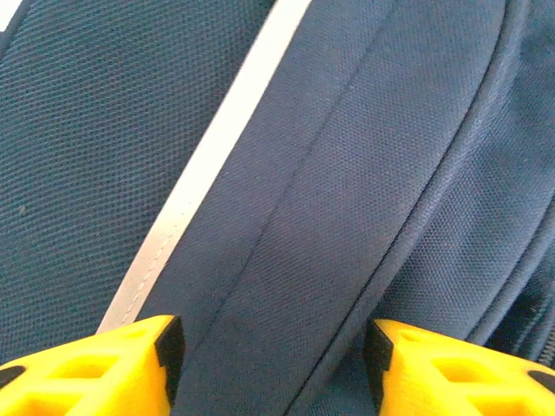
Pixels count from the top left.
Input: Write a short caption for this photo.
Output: Close-up of a dark blue fabric bag
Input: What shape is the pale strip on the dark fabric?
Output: long, narrow and straight
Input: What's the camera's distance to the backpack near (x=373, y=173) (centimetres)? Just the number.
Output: 9.8
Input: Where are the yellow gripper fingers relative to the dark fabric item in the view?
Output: in front of it
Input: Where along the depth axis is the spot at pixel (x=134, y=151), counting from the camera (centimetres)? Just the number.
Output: 10.6
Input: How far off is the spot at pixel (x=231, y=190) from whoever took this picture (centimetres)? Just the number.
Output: 10.2
